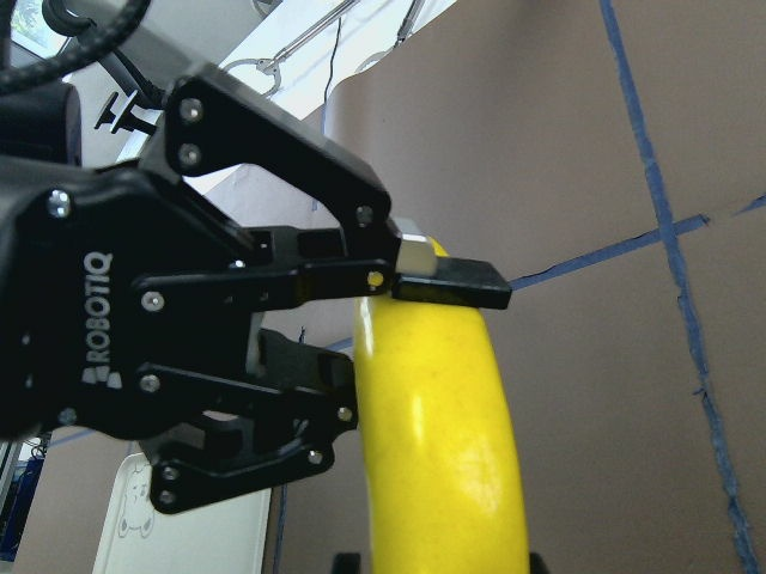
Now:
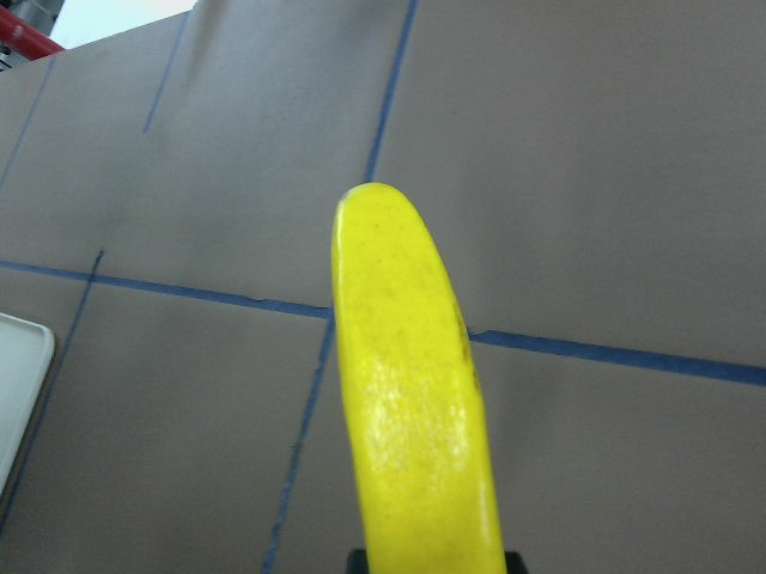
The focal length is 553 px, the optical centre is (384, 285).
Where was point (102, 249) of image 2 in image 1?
[302, 328]
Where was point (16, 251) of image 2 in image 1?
hidden
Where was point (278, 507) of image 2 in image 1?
[724, 476]
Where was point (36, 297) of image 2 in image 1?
hidden
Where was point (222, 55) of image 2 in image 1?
[378, 111]
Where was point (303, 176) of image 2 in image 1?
[539, 141]
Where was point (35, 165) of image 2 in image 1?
hidden
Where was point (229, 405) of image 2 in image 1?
[564, 394]
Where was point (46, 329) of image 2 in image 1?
hidden
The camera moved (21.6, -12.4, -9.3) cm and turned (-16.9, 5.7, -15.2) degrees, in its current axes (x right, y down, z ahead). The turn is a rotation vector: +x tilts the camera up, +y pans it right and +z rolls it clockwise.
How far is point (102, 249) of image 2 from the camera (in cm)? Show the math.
Match in image 1: (302, 328)
Lens distortion: small
Corrected for the turn = (302, 328) rotated by (16.9, -5.7, 15.2) degrees = (255, 132)
Shift in x = 255 - 102 = 153 px
Pixels from centre = 255 - 384 = -129 px
Depth = (focal length × move right - pixels from centre × move ahead) / shift = (553 × 21.6 - (-129) × (-9.3)) / 153 = (11944.8 - 1199.7) / 153 = 10745.1 / 153 = 70.2 cm
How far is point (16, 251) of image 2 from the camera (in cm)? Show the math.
Match in image 1: hidden, so can't triangulate
Estimated depth ≈ 83.5 cm
